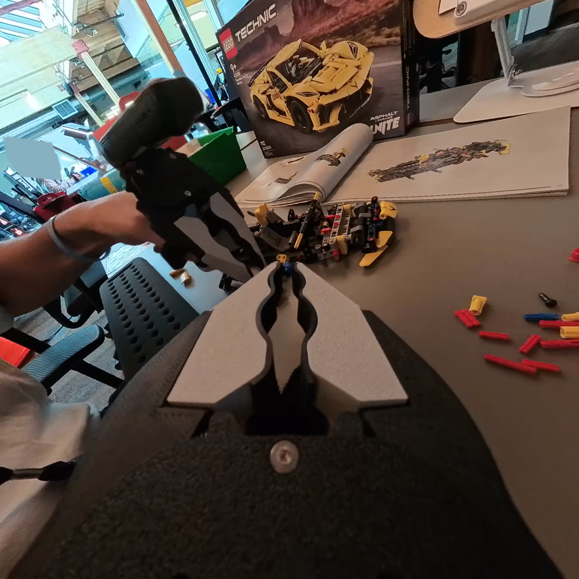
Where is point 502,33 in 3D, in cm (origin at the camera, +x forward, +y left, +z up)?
(33.6, -29.6, 35.4)

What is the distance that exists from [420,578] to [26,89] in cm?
715.3

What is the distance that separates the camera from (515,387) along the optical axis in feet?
0.474

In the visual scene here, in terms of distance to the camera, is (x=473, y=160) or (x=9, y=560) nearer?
(x=9, y=560)

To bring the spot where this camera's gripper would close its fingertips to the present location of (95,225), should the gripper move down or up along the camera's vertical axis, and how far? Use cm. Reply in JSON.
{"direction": "up", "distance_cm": 5.5}

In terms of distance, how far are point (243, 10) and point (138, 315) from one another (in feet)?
1.903

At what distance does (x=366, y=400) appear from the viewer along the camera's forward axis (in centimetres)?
6.4

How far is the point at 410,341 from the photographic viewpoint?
18.7cm

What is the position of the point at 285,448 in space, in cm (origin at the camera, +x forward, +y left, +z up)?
(5.2, 0.1, -3.4)

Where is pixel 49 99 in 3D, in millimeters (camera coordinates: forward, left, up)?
(4448, 4403, 3476)

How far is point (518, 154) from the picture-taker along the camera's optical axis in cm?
28.2

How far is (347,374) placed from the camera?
0.071 m

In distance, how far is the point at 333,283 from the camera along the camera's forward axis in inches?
10.21

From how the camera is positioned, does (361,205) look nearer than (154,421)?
No

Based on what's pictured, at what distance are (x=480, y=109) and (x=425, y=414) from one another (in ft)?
1.758

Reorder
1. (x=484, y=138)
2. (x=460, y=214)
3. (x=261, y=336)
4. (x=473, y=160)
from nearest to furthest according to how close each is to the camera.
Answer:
1. (x=261, y=336)
2. (x=460, y=214)
3. (x=473, y=160)
4. (x=484, y=138)

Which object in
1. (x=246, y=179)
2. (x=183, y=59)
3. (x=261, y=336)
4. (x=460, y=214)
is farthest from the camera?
(x=183, y=59)

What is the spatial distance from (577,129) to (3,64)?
282.41 inches

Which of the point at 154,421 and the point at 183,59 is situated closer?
the point at 154,421

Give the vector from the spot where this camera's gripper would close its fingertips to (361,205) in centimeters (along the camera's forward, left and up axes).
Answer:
(13.8, -8.6, 8.5)

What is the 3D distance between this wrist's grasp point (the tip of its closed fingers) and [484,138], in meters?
0.371

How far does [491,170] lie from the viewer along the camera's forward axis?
28.1 centimetres

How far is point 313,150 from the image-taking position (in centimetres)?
57.2

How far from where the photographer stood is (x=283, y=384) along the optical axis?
0.203 meters

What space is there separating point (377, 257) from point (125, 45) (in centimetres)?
764.5

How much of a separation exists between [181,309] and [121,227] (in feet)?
0.360

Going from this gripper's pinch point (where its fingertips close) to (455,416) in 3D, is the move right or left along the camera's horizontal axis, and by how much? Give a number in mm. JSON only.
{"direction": "right", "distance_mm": 42}
